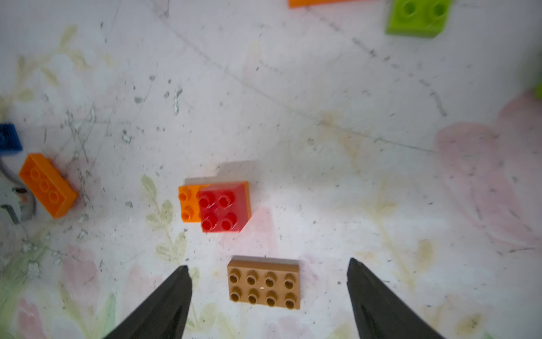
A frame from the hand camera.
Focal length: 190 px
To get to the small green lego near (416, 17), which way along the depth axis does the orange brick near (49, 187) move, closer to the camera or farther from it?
closer
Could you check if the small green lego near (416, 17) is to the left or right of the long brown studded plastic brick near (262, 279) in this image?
right
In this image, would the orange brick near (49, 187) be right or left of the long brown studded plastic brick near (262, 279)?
left
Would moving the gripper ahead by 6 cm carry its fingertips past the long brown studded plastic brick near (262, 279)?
yes
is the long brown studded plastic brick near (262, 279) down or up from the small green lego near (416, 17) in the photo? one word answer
down
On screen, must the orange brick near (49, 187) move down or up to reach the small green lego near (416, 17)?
up
